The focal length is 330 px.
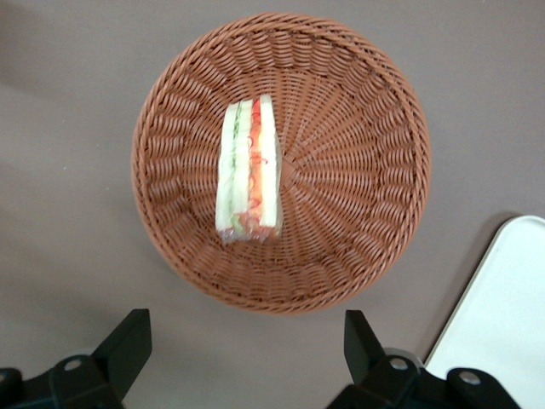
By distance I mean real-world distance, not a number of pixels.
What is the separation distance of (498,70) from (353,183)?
20.0 centimetres

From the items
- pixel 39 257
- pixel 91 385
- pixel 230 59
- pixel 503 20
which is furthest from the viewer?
pixel 39 257

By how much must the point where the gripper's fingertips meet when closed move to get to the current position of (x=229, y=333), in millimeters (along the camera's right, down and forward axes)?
(-44, 102, 244)

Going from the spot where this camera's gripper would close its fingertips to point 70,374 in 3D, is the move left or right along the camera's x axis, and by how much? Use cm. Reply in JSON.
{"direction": "left", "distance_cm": 5.0}

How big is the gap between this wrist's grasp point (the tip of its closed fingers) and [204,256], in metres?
0.207

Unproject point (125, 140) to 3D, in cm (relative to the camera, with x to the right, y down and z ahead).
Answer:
(-16.8, -7.8, 37.1)

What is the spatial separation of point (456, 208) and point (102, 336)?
1.495 ft

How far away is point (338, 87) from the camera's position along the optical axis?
0.348 metres

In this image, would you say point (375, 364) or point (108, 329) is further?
point (108, 329)

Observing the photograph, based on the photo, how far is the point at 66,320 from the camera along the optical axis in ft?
1.333

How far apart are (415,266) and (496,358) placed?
0.160 meters

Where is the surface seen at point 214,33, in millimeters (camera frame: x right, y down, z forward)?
(-56, -161, 302)

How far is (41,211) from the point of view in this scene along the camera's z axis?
1.263ft

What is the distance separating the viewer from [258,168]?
277 mm

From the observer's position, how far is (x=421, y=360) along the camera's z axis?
0.412m

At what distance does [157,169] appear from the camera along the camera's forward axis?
34.0 cm

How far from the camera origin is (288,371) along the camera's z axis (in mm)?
416

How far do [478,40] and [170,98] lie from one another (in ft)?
1.083

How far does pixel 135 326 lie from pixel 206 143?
0.839 feet

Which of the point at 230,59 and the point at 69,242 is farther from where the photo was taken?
the point at 69,242

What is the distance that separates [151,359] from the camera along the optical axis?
0.414 m

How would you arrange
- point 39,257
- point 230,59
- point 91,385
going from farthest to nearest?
point 39,257
point 230,59
point 91,385

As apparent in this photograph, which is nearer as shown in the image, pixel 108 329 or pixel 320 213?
pixel 320 213

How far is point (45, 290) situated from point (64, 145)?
17.8 centimetres

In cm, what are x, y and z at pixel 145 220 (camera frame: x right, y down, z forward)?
(-13.1, 1.1, 33.4)

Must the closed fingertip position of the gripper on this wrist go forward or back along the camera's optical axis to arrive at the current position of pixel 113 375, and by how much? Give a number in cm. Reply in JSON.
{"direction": "back", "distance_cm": 4.9}

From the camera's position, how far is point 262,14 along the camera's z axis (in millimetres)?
298
